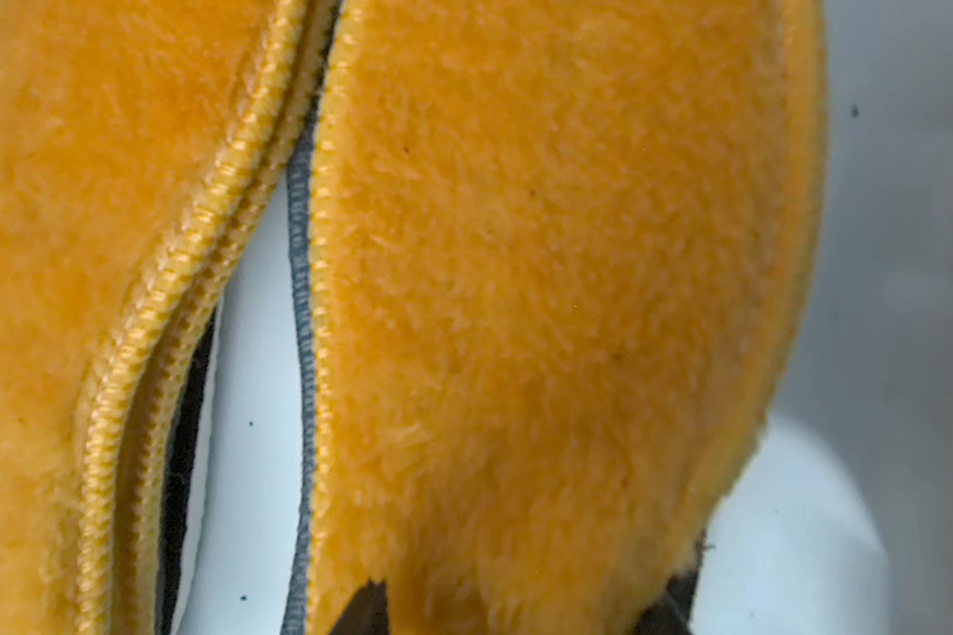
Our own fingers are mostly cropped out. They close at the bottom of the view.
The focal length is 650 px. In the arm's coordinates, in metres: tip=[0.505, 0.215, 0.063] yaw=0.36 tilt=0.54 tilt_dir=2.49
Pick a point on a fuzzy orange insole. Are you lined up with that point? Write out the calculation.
Fuzzy orange insole: at (137, 92)
Spot straight below the gripper: (513, 624)
Gap right in the picture ≈ -0.074 m
Gap up in the picture ≈ 0.077 m
Picture right, in the arm's axes = (cos(yaw), sin(yaw)) = (cos(0.36), sin(0.36)) = (0.936, 0.352)
Picture up, in the arm's axes = (-sin(yaw), cos(yaw)) = (-0.352, 0.936)
Move = gap right · picture right + gap up · picture up = -0.074 · (0.936, 0.352) + 0.077 · (-0.352, 0.936) = (-0.096, 0.046) m
Goal = tip + move = (0.505, 0.215) + (-0.096, 0.046) = (0.409, 0.261) m
Length of the move = √((-0.096)² + 0.046²) = 0.106 m
Lined up (within 0.02 m)? 0.106 ≥ 0.02, so no
